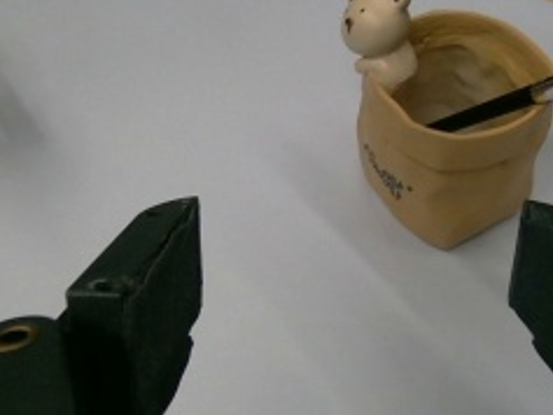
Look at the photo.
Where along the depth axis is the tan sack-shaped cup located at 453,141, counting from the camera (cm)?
17.1 cm
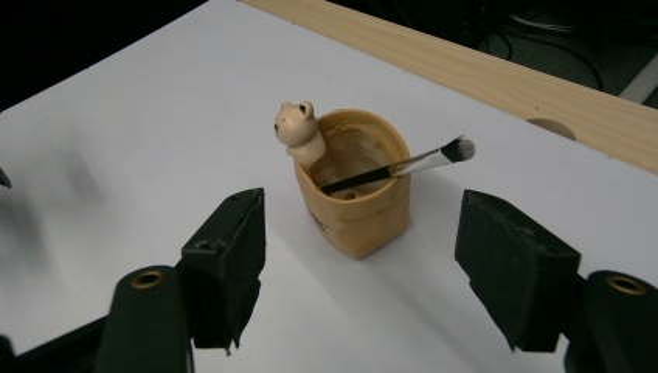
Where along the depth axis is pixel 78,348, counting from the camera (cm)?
6.1 cm
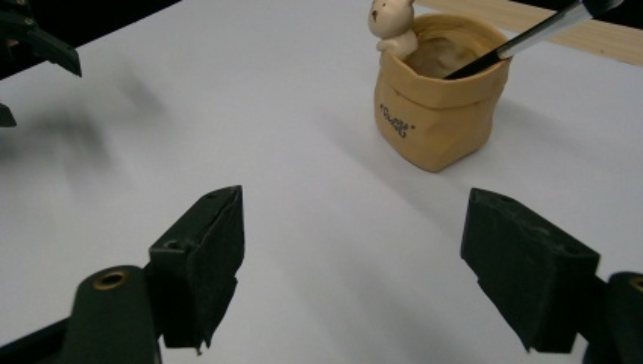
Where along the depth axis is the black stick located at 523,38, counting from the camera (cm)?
16.0 cm
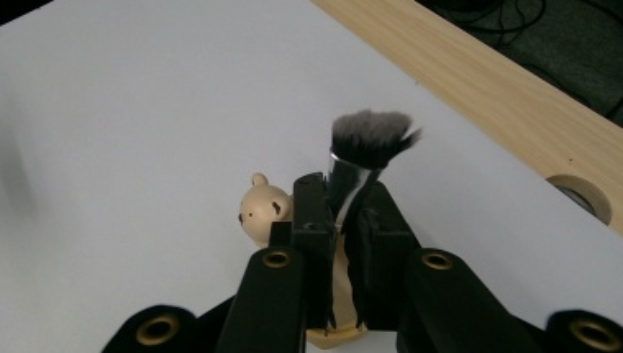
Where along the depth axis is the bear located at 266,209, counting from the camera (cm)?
15.5 cm
